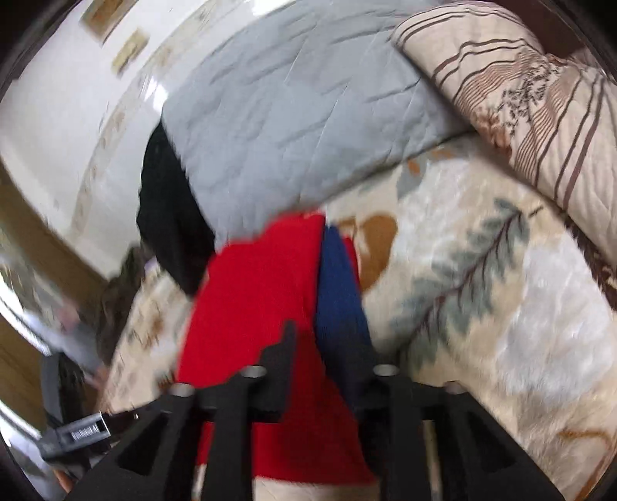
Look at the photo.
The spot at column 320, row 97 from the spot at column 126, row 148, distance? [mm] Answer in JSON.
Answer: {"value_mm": 810}
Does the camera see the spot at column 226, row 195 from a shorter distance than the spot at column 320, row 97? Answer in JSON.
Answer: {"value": false}
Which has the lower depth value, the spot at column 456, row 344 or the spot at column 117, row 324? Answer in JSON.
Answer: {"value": "spot at column 456, row 344"}
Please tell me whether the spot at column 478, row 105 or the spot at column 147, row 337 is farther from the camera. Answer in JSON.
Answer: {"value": "spot at column 147, row 337"}
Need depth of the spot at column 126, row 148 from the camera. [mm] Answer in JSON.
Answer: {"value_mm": 599}
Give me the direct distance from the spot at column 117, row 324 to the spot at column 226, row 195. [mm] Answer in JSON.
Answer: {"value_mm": 694}
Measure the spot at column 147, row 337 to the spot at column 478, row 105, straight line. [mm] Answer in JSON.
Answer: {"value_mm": 735}
